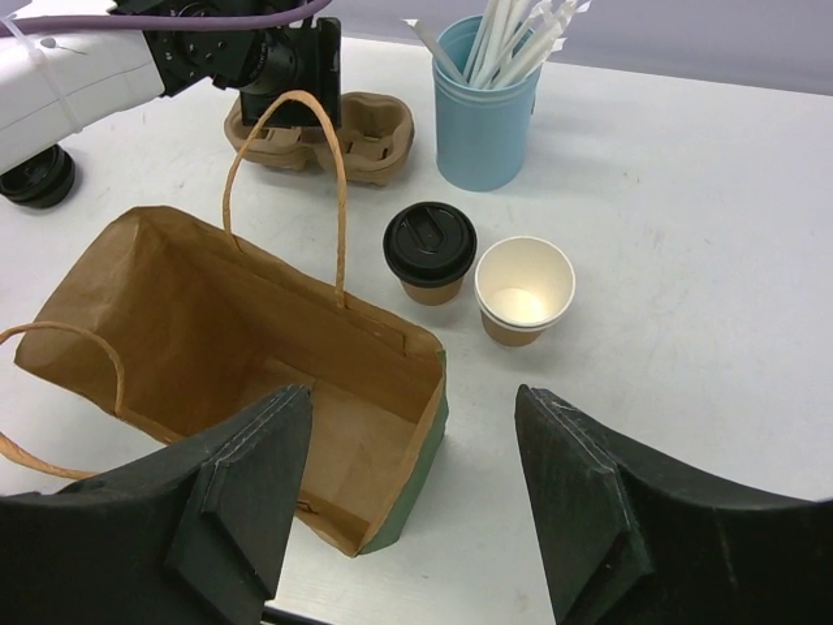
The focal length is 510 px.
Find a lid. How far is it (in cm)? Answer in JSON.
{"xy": [430, 240], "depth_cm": 47.7}
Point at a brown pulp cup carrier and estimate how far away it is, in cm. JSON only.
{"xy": [374, 133], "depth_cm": 62.0}
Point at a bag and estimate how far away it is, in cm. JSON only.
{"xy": [212, 324], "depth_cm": 42.9}
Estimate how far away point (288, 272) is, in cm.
29.8
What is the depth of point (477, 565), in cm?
45.9
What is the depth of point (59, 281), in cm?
60.0
